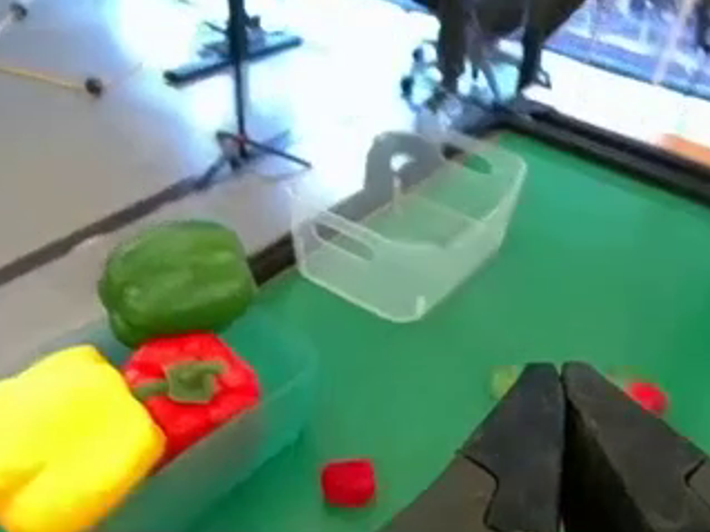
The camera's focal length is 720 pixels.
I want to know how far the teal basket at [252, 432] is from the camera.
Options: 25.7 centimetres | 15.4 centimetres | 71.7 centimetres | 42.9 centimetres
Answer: 42.9 centimetres
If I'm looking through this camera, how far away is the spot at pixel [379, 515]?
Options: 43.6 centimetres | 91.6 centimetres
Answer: 43.6 centimetres
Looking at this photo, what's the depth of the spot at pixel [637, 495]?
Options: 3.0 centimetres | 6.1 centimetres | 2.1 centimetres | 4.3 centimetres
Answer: 6.1 centimetres
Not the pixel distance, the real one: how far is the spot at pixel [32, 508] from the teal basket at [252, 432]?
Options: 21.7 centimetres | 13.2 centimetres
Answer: 13.2 centimetres
